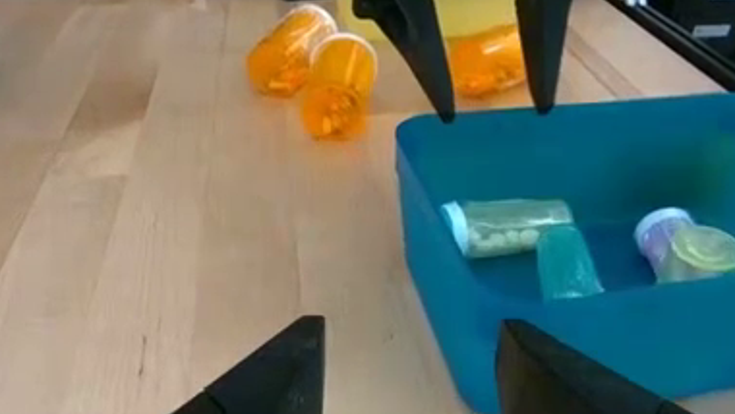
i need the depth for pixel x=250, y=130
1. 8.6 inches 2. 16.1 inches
2
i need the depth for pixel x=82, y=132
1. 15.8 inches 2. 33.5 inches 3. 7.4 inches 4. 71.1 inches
1
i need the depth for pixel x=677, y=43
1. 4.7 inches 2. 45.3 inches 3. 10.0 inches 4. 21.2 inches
4
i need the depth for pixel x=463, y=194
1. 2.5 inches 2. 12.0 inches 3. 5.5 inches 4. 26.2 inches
2
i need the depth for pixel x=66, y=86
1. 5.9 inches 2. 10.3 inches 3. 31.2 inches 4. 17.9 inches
4
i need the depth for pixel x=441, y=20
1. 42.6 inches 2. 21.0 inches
2
